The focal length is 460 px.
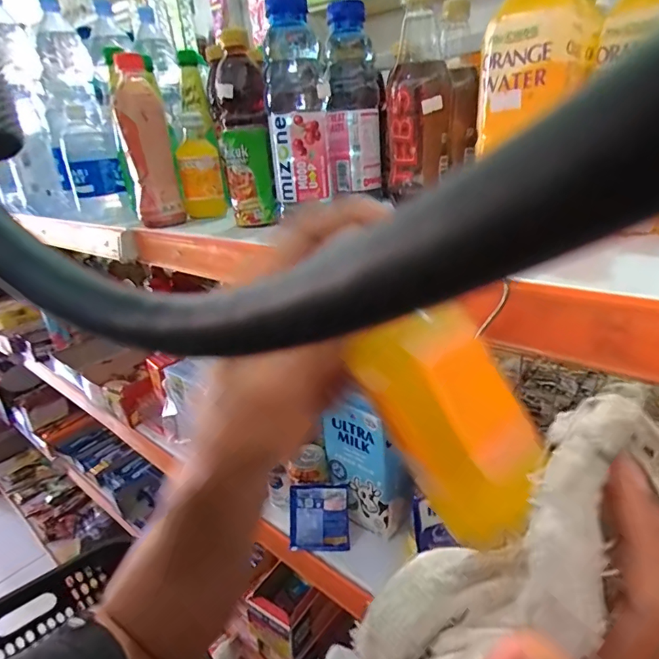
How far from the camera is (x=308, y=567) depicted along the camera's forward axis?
57.3 centimetres

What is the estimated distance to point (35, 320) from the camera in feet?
3.832

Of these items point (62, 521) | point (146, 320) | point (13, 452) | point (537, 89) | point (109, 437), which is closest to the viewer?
point (537, 89)

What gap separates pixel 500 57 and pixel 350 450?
0.422m

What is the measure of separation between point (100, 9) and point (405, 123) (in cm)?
70.3

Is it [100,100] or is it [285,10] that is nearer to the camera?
[285,10]

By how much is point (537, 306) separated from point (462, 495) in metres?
0.141

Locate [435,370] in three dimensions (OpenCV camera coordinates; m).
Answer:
(0.038, 0.015, 0.161)

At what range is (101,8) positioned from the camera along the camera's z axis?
829mm

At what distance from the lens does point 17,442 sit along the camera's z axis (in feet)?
5.975

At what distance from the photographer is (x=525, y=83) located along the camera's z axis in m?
0.308

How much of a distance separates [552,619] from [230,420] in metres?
0.123

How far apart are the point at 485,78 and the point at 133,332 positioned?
83.4 centimetres

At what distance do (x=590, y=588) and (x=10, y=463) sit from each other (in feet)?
7.184

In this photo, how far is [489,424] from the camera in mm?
160

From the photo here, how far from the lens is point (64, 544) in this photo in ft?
4.840

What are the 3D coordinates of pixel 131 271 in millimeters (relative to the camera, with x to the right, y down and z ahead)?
(-479, -140, 1104)

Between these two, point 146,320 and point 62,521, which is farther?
point 62,521

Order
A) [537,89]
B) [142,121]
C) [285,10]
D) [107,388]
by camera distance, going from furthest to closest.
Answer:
[107,388] → [142,121] → [285,10] → [537,89]

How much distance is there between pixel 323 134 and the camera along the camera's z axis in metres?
0.464

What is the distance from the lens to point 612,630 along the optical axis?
0.443 feet

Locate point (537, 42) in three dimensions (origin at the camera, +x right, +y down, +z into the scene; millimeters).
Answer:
(135, -186, 295)

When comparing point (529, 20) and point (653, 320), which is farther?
point (529, 20)
